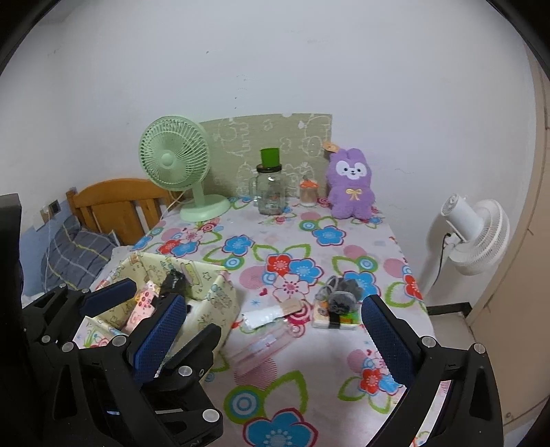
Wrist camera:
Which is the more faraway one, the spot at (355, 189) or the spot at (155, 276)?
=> The spot at (355, 189) is further.
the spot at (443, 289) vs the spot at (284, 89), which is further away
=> The spot at (443, 289) is the more distant one.
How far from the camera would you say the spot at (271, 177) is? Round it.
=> About 55 cm.
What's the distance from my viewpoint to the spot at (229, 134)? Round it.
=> 63 cm, roughly.
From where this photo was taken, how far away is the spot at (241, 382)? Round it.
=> The depth is 23 cm.
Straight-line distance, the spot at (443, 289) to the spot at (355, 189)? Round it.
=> Close to 88 cm.
